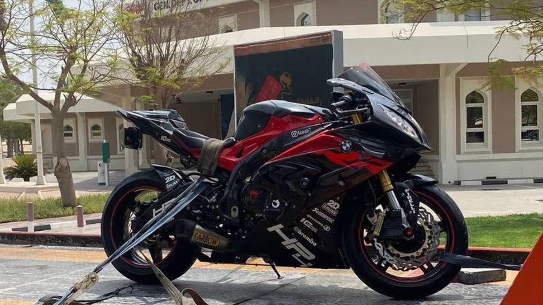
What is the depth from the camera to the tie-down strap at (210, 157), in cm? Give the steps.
Edge pixels: (215, 138), (203, 175)
Real size parallel to the image plane ~ 32.3 cm
Size in the image = sqrt((215 - 203)**2 + (175 - 138)**2) = 39 px
Focal length ~ 590 px
Distance from the camera = focal length * real size / size in the image = 590 * 32.3 / 39 = 488.6 cm
